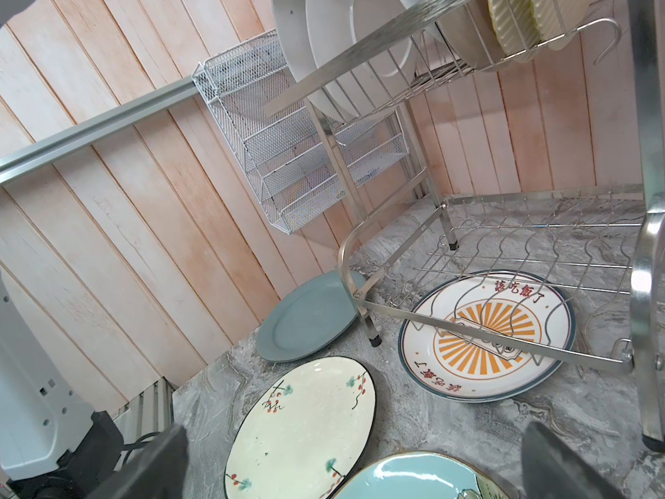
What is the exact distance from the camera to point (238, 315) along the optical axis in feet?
2.589

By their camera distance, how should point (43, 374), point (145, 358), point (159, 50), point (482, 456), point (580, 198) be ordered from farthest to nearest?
point (145, 358) > point (159, 50) > point (580, 198) > point (43, 374) > point (482, 456)

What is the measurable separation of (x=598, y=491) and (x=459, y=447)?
0.966 ft

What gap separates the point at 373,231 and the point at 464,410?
52.7cm

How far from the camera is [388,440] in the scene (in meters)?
0.367

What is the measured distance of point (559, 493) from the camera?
78 mm

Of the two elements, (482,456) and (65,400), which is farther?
(65,400)

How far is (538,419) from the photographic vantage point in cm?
30.6

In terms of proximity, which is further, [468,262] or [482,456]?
[468,262]

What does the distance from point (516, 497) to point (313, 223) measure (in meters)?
0.636

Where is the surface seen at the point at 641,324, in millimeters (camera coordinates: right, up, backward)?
(204, -46, -211)

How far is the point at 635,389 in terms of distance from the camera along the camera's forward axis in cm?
28.4

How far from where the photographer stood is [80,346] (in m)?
0.677

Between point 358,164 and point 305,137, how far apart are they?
122mm

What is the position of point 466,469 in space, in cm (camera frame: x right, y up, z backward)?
(11.4, -17.4, -28.3)

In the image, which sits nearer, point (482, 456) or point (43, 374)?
point (482, 456)

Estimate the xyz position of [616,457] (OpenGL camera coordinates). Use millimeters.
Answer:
(223, -152, -253)

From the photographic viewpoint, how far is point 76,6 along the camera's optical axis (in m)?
0.599

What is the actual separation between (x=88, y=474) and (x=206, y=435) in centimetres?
18.4

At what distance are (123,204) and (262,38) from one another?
379 millimetres

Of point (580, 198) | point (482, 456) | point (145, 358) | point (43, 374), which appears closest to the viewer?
point (482, 456)

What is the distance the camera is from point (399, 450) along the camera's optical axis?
0.350 metres

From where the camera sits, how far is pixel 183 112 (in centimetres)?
67.8
